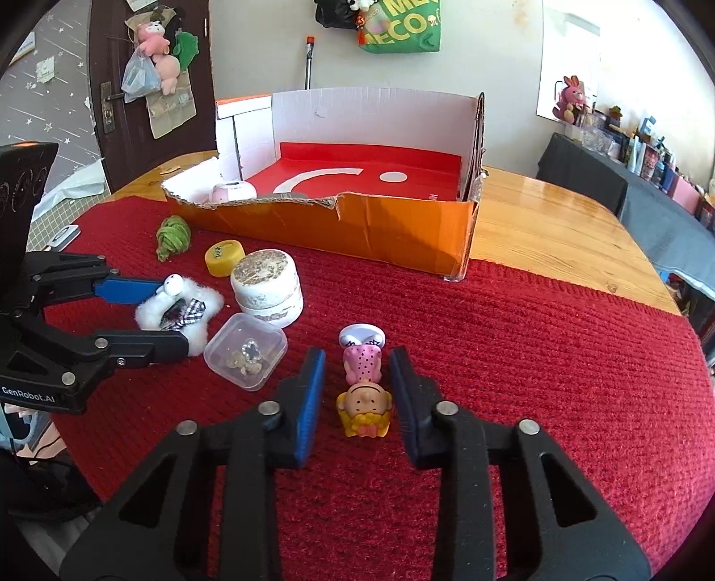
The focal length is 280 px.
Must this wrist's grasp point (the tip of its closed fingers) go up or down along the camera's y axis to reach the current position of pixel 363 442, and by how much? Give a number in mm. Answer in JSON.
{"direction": "down", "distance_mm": 26}

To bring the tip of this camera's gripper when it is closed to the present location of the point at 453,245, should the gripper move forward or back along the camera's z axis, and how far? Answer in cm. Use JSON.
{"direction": "forward", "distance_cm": 2.0}

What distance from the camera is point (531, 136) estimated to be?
913 mm

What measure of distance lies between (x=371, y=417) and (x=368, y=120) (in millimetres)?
332

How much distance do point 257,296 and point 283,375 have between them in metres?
0.04

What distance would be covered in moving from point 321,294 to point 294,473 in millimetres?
100

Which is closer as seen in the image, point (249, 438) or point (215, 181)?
point (249, 438)

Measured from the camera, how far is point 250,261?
136mm

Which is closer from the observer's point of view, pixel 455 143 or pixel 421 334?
pixel 421 334

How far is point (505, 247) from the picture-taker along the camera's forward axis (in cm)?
20.7

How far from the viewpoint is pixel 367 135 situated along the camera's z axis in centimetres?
31.6

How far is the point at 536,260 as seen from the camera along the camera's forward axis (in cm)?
19.4

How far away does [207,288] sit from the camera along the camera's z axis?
0.15 metres

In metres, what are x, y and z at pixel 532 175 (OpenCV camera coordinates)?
(0.829, -0.514, 1.027)

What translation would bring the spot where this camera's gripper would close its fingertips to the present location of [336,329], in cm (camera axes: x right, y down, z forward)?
(-1.1, -1.4, 1.2)

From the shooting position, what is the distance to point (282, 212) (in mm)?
158

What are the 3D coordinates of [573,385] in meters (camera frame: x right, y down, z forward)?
(0.115, 0.053, 0.104)

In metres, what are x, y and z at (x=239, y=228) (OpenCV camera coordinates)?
(-0.090, -0.044, 0.198)

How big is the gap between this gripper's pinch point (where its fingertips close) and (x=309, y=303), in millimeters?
45

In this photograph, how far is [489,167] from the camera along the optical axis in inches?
15.28

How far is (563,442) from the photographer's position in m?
0.08

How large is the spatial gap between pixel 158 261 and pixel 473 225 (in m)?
0.24

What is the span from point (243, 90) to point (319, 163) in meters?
1.39

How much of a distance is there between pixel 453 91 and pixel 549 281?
116.0 centimetres

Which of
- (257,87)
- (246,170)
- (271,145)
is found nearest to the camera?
(246,170)

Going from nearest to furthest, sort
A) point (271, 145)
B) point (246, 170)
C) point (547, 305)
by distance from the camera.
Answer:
point (547, 305), point (246, 170), point (271, 145)

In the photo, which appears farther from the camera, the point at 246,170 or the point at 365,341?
the point at 246,170
